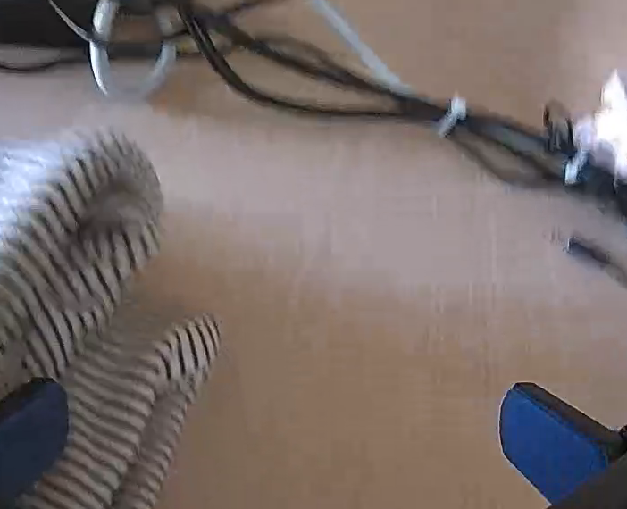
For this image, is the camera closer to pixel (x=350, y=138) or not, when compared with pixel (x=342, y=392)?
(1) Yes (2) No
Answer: (2)
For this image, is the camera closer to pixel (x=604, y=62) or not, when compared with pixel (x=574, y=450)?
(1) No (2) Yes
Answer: (1)
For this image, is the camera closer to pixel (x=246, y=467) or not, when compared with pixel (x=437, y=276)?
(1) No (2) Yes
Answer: (2)
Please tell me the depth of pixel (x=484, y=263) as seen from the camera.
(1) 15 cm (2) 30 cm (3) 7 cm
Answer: (2)
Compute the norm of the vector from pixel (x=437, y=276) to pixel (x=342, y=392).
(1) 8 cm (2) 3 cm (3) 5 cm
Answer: (1)
